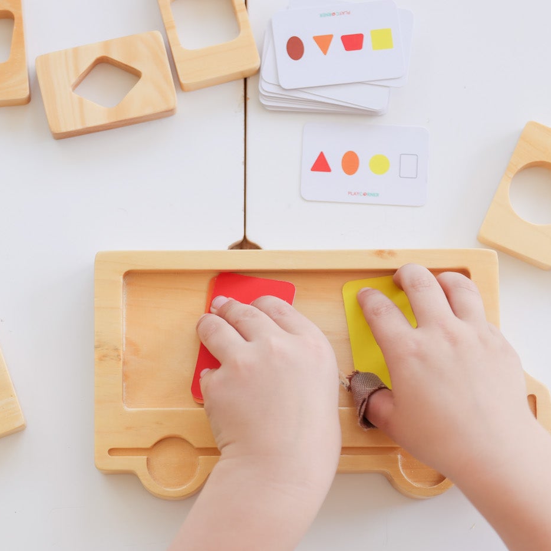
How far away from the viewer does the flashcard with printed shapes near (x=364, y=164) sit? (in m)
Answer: Roughly 0.511 m from the viewpoint.
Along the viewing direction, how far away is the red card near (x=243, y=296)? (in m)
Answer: It's about 0.487 m away.
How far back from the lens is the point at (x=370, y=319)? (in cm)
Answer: Around 47.2 cm.
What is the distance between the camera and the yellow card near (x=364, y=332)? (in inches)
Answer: Estimated at 18.9 in.
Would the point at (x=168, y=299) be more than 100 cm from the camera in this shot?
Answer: No
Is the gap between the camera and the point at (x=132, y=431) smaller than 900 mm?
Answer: Yes
